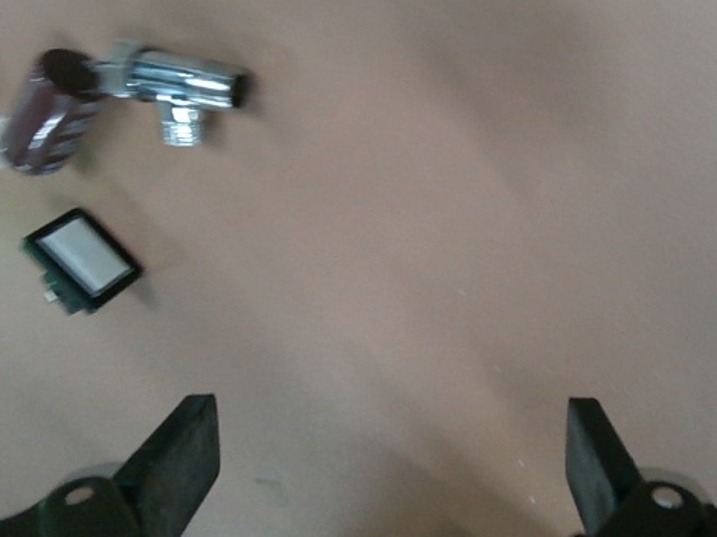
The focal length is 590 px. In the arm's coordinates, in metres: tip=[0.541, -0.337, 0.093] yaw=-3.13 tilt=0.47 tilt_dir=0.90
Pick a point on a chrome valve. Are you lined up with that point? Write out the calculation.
Chrome valve: pixel (163, 86)
Spot straight below the gripper: (476, 254)
Error right in the picture ≈ -0.128 m
Error up in the picture ≈ 0.068 m
Picture right, in the arm's axes = (cos(yaw), sin(yaw)) = (cos(-3.13), sin(-3.13)) = (-1.000, -0.012)
Picture up, in the arm's axes = (-sin(yaw), cos(yaw)) = (0.012, -1.000)
Move = error right × picture right + error up × picture up = -0.128 × (-1.000, -0.012) + 0.068 × (0.012, -1.000) = (0.129, -0.066) m
New position = tip + move = (0.541, -0.337) + (0.129, -0.066) = (0.670, -0.403) m
Length of the move = √(0.129² + (-0.066)²) = 0.145 m
Lined up (within 0.02 m)? 0.145 ≥ 0.02, so no
